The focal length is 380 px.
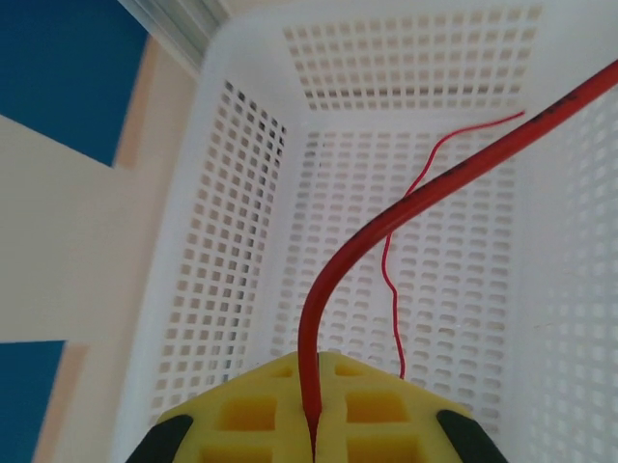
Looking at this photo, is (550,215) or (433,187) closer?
(433,187)

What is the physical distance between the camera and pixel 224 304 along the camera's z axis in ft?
0.921

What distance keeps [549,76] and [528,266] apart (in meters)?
0.126

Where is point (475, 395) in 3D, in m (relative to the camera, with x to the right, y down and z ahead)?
(0.112, 0.112, 0.255)

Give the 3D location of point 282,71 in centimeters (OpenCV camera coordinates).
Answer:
(-2.1, -12.5, 29.6)

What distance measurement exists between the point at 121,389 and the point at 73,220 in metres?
0.122

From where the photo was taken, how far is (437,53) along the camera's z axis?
10.09 inches

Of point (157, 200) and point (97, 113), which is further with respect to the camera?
point (157, 200)

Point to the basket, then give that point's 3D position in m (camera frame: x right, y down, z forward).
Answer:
(231, 241), at (-0.058, 0.008, 0.280)

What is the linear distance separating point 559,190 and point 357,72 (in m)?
0.161

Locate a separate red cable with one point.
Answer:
(406, 207)

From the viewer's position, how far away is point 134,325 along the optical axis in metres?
0.264

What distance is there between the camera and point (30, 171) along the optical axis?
0.191m

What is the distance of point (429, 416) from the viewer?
62 millimetres

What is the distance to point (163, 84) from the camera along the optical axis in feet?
0.884

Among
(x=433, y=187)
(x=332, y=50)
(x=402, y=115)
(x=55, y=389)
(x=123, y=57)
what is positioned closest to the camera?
(x=433, y=187)

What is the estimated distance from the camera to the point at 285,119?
1.084 feet

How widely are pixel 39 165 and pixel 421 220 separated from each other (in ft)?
0.816

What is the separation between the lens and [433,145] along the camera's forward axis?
30.2 cm
